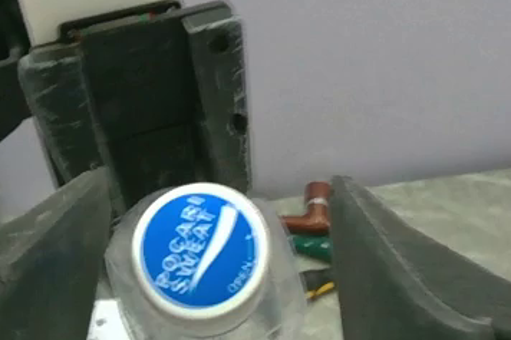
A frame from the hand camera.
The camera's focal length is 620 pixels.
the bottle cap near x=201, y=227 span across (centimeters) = 2.8
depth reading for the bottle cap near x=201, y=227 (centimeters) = 13.2
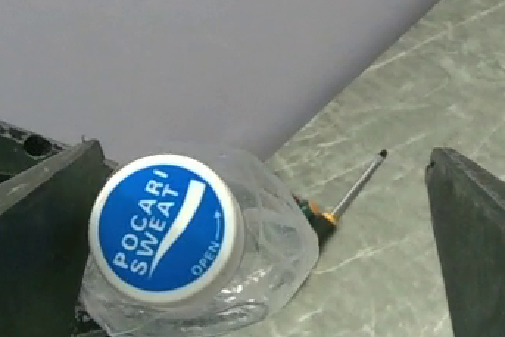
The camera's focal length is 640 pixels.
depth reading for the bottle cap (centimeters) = 12.2
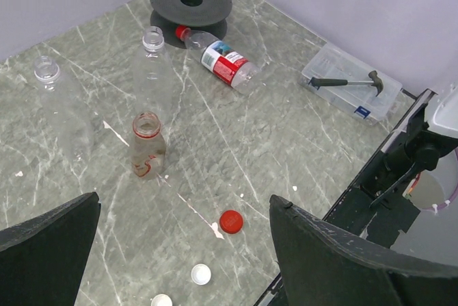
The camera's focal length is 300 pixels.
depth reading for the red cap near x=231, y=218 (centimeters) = 51.1
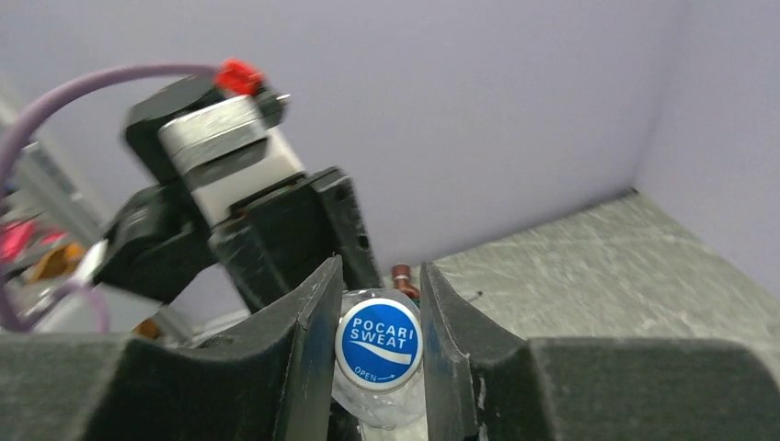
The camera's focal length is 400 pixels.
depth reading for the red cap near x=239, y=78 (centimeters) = 19.6
